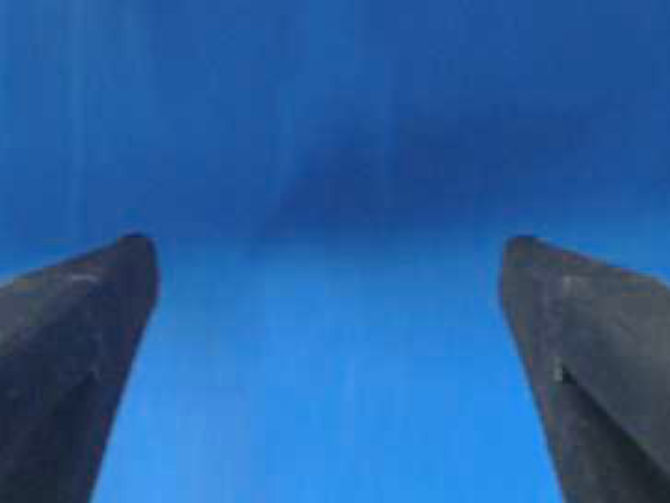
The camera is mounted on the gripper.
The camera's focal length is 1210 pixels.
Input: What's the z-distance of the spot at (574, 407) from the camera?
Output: 13.9 centimetres.
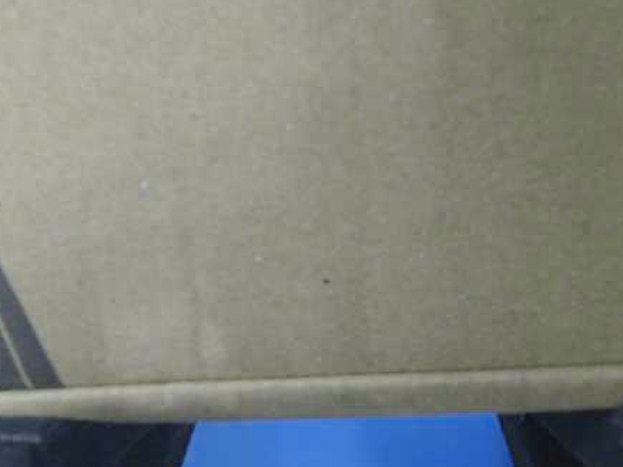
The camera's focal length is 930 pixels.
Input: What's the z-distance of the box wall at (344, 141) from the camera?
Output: 8.8 centimetres.
